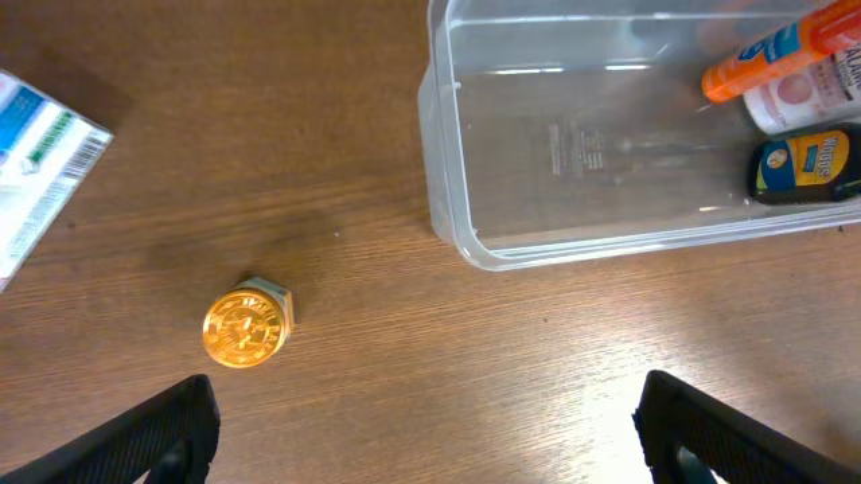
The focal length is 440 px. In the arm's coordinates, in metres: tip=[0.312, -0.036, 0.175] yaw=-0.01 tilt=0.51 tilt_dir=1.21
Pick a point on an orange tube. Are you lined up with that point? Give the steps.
Orange tube: pixel (824, 34)
Spot straight below the gripper: (375, 300)
Offset right in the image ≈ 0.247 m
Offset up in the image ≈ 0.156 m
Image right, in the arm's axes = (cos(yaw), sin(yaw)) = (cos(-0.01), sin(-0.01)) = (1.000, -0.010)
Image up, in the arm's axes = (-sin(yaw), cos(yaw)) = (0.010, 1.000)
Move = offset right × image right + offset up × image up = 0.247 × (1.000, -0.010) + 0.156 × (0.010, 1.000) = (0.249, 0.154) m
Target = tip + move = (0.312, -0.036) + (0.249, 0.154) = (0.561, 0.118) m
Length of the move = √(0.249² + 0.154²) = 0.293 m
Lined up (within 0.02 m)? 0.293 ≥ 0.02, so no
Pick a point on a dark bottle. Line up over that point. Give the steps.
Dark bottle: pixel (805, 167)
Spot straight below the gripper: (375, 300)
Offset right in the image ≈ 0.287 m
Offset up in the image ≈ 0.090 m
Image right, in the arm's axes = (cos(yaw), sin(yaw)) = (cos(-0.01), sin(-0.01)) = (1.000, -0.010)
Image up, in the arm's axes = (-sin(yaw), cos(yaw)) = (0.010, 1.000)
Move = offset right × image right + offset up × image up = 0.287 × (1.000, -0.010) + 0.090 × (0.010, 1.000) = (0.288, 0.087) m
Target = tip + move = (0.312, -0.036) + (0.288, 0.087) = (0.600, 0.051) m
Length of the move = √(0.288² + 0.087²) = 0.301 m
Lined up before the move (within 0.02 m)? 0.301 ≥ 0.02, so no
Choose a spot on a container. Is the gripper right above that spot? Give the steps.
Container: pixel (587, 159)
Spot straight below the gripper: (375, 300)
Offset right in the image ≈ 0.148 m
Offset up in the image ≈ 0.097 m
Image right, in the arm's axes = (cos(yaw), sin(yaw)) = (cos(-0.01), sin(-0.01)) = (1.000, -0.010)
Image up, in the arm's axes = (-sin(yaw), cos(yaw)) = (0.010, 1.000)
Move = offset right × image right + offset up × image up = 0.148 × (1.000, -0.010) + 0.097 × (0.010, 1.000) = (0.149, 0.096) m
Target = tip + move = (0.312, -0.036) + (0.149, 0.096) = (0.461, 0.060) m
Length of the move = √(0.149² + 0.096²) = 0.177 m
Lined up (within 0.02 m)? 0.177 ≥ 0.02, so no
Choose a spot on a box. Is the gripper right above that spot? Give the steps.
Box: pixel (51, 141)
Spot straight below the gripper: (375, 300)
Offset right in the image ≈ -0.169 m
Offset up in the image ≈ 0.087 m
Image right, in the arm's axes = (cos(yaw), sin(yaw)) = (cos(-0.01), sin(-0.01)) = (1.000, -0.010)
Image up, in the arm's axes = (-sin(yaw), cos(yaw)) = (0.010, 1.000)
Move = offset right × image right + offset up × image up = -0.169 × (1.000, -0.010) + 0.087 × (0.010, 1.000) = (-0.168, 0.089) m
Target = tip + move = (0.312, -0.036) + (-0.168, 0.089) = (0.144, 0.053) m
Length of the move = √((-0.168)² + 0.089²) = 0.190 m
Lined up (within 0.02 m)? 0.190 ≥ 0.02, so no
